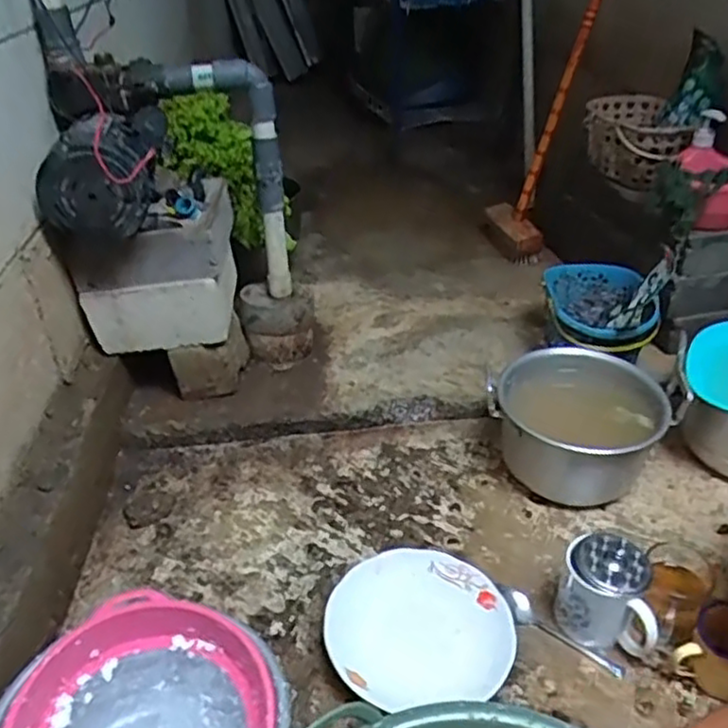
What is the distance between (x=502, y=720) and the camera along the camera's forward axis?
0.534 metres

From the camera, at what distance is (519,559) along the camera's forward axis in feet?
2.745

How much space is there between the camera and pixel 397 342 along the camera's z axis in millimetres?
1178

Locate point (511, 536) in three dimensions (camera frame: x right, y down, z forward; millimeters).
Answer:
(186, 219, 866)

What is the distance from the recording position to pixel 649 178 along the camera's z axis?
1.171 meters

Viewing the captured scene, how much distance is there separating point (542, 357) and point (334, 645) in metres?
0.492

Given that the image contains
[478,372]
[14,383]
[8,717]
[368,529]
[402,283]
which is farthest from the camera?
[402,283]

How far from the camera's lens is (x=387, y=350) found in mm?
1157

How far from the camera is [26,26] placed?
84.7cm

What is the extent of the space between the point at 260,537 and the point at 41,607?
0.851 feet

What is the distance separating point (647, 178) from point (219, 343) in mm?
771

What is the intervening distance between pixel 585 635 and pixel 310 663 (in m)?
0.292

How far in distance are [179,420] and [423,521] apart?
37.9 centimetres

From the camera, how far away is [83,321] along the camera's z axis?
3.121 feet

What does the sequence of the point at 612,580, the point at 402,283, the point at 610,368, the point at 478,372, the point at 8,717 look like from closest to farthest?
the point at 8,717, the point at 612,580, the point at 610,368, the point at 478,372, the point at 402,283

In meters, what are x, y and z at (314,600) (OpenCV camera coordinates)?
(-0.057, 0.270, 0.782)

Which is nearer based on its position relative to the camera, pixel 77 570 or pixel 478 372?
pixel 77 570

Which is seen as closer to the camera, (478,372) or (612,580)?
(612,580)

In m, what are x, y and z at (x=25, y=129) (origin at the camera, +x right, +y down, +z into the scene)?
(-0.406, -0.281, 0.830)

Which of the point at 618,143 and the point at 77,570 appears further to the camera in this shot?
the point at 618,143

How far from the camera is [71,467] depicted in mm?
807

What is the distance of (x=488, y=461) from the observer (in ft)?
3.174

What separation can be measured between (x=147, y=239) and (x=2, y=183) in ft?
0.594
